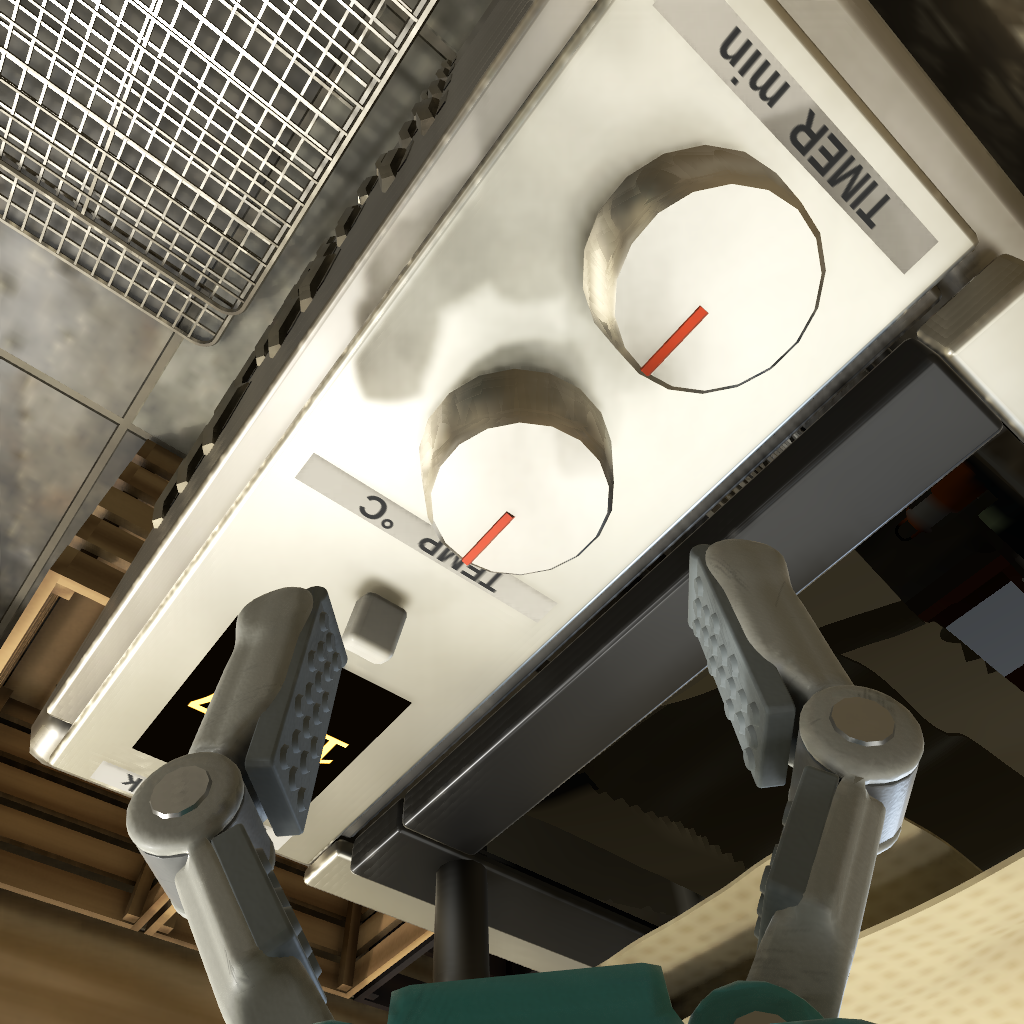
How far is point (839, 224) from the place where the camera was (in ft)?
0.479

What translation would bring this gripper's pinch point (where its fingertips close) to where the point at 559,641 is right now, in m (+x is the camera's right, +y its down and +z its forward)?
(0.012, 0.018, 0.088)

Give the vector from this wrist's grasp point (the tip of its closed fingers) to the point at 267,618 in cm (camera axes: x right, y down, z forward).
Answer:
(-3.6, -0.2, -0.7)

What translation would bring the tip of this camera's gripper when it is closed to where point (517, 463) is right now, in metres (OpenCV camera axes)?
(0.001, -0.027, 0.029)

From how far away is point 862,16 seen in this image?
0.435ft

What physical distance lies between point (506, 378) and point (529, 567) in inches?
1.55

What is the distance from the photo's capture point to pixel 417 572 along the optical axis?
7.31 inches

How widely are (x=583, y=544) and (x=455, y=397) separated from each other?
4.0cm

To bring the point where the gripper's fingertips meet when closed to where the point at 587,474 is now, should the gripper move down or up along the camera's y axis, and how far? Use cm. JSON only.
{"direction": "up", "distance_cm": 2.5}

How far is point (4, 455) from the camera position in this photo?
66.4cm

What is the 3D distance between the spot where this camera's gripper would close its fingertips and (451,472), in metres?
0.040

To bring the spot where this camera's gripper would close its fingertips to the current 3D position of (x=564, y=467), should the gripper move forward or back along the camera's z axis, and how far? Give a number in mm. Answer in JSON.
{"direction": "forward", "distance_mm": 30}

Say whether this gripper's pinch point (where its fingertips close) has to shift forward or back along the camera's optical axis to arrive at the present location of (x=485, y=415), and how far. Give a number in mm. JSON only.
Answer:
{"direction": "forward", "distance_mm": 26}

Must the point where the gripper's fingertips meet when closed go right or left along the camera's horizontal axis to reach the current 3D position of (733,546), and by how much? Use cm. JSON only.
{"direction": "right", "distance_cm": 3.3}

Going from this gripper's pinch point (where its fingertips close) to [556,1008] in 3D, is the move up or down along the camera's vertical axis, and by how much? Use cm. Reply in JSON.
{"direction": "down", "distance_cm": 2.0}

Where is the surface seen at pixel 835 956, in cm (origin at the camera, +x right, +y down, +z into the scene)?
(2.9, 4.1, 7.0)

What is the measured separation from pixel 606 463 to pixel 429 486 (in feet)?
0.114

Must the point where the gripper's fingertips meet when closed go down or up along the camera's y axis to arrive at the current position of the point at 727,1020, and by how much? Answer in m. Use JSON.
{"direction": "down", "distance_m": 0.024}

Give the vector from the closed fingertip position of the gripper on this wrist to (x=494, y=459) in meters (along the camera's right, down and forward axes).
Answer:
(-0.004, -0.027, 0.028)

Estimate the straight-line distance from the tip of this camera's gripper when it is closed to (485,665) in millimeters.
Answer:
88
